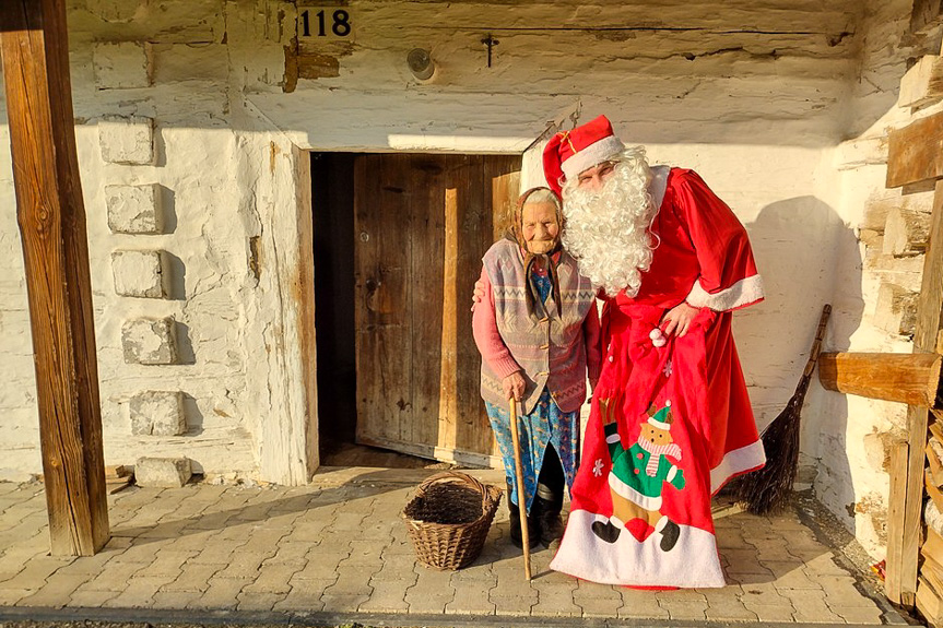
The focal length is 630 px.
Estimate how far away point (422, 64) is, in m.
3.729
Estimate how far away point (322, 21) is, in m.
3.809
